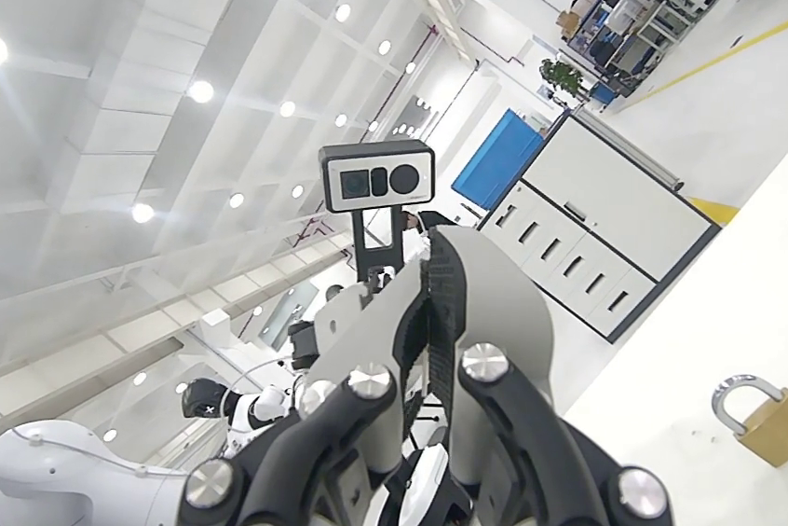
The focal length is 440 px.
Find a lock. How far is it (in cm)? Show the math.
Pixel: (772, 424)
Edge pixels: (742, 444), (785, 388)
Apparent span = sqrt((785 - 742)^2 + (444 - 388)^2) = 71 px
Real span ≈ 4.4 cm
Distance = focal length * real span / apparent span = 440 * 4.4 / 71 = 27.3 cm
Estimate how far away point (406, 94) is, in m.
6.564
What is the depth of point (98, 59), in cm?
303.0
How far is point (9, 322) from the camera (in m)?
3.572
